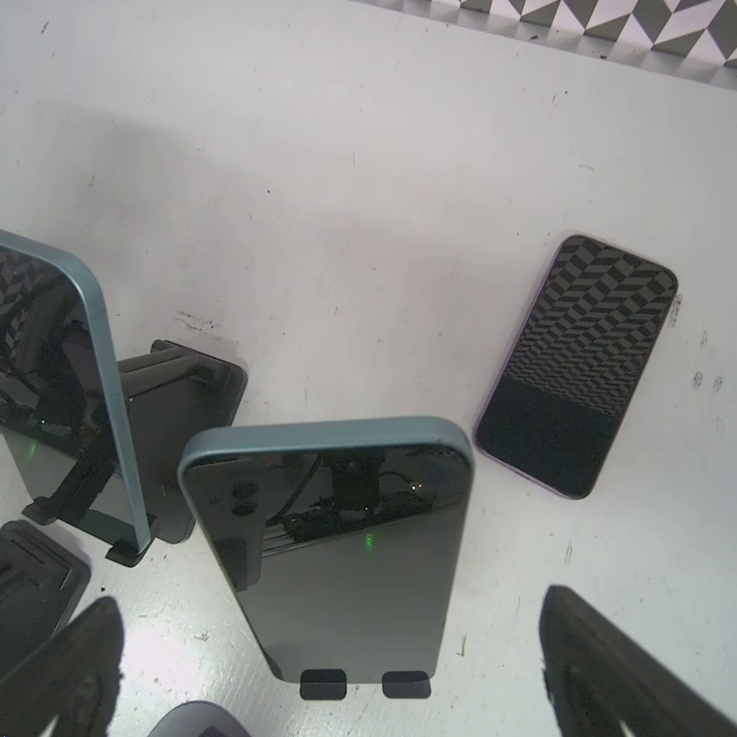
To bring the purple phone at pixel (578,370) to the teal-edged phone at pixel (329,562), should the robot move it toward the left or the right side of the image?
left
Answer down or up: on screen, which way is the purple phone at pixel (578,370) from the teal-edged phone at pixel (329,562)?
up
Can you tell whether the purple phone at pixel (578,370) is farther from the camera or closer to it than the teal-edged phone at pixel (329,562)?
farther
